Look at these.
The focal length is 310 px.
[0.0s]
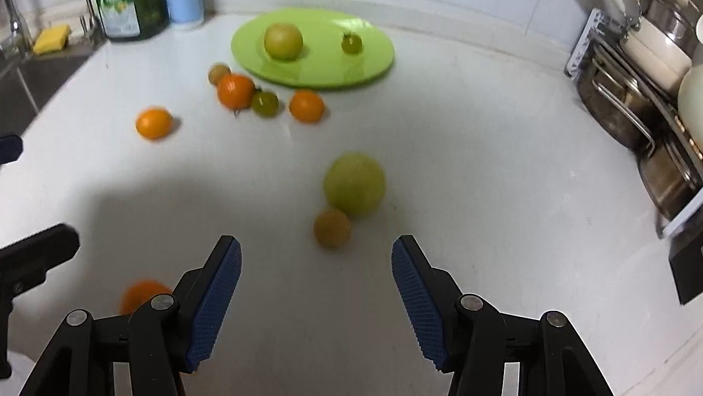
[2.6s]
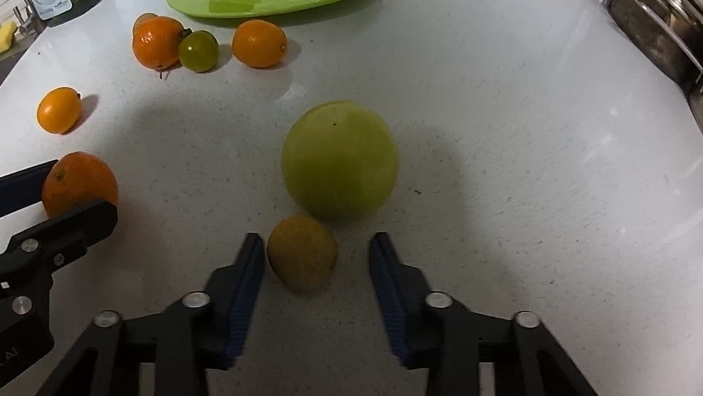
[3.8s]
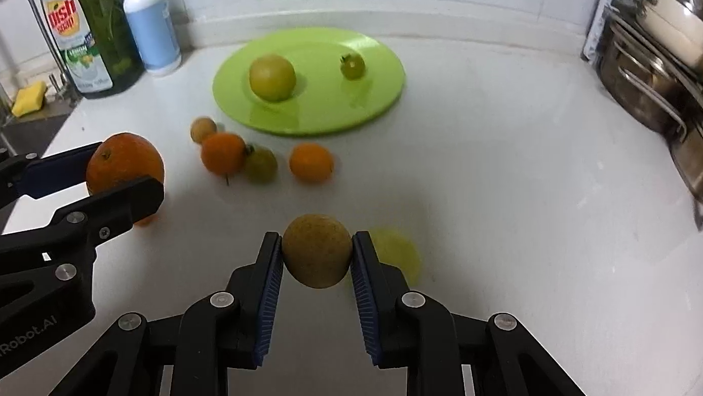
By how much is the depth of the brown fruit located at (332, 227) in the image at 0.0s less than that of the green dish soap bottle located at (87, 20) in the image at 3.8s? 81 mm
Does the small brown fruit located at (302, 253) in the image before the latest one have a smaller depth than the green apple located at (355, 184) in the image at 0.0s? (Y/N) Y
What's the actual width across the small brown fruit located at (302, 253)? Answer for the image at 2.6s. 29 mm
